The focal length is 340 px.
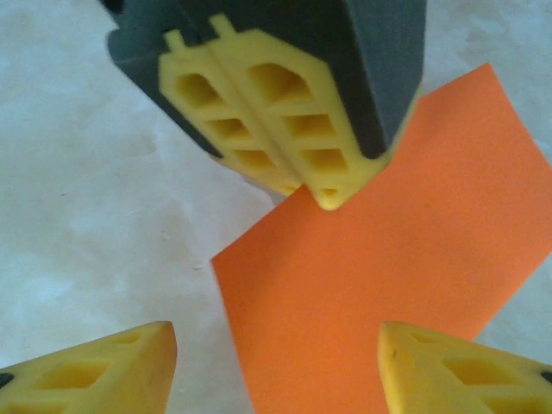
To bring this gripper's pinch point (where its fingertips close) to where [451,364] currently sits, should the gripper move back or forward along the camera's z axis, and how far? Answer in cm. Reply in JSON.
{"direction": "back", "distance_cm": 2.4}

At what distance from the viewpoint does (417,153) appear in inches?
6.26

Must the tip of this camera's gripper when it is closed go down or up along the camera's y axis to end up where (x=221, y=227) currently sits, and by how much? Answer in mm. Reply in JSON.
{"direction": "up", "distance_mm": 29}

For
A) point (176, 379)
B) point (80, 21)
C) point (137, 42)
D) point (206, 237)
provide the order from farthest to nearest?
point (80, 21), point (206, 237), point (176, 379), point (137, 42)

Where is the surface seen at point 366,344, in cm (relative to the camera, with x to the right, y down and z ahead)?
(3.4, 5.1, 12.8)

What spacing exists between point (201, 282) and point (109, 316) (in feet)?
0.108

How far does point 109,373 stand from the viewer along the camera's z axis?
0.065m

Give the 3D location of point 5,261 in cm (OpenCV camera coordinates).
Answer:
(-9.3, 1.8, 11.5)

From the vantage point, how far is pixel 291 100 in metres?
0.065

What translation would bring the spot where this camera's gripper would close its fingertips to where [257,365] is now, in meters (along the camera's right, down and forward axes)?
(-0.007, 0.019, 0.026)

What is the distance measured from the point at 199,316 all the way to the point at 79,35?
141 mm

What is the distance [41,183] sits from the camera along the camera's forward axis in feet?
0.420

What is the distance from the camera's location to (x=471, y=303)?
0.144 m

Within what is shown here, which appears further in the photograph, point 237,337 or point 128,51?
point 237,337

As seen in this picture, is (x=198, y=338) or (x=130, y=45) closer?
(x=130, y=45)

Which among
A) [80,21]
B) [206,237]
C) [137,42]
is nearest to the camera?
[137,42]

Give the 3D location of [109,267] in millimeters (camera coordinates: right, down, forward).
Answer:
(-60, 21, 122)

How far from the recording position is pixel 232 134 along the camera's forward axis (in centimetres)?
8.3

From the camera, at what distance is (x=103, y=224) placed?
12.7cm

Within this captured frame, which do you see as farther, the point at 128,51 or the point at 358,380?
the point at 358,380

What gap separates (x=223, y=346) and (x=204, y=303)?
0.66 inches

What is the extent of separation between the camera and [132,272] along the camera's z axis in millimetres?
123

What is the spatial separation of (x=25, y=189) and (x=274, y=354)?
11.1cm

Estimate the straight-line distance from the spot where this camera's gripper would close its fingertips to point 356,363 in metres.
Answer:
0.048

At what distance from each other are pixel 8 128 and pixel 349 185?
0.136 meters

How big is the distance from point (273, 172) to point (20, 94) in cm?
12.3

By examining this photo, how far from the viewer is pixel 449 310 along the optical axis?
14.0 cm
